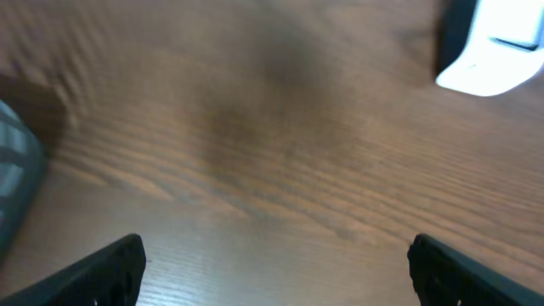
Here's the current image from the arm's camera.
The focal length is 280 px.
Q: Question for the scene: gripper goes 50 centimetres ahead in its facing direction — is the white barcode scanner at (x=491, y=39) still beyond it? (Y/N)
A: N
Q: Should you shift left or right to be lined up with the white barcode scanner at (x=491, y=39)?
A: Right!
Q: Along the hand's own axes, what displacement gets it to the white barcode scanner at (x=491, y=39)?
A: 22.6 centimetres to the right, then 5.4 centimetres up, then 23.7 centimetres forward
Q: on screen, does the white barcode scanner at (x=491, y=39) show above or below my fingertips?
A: Above
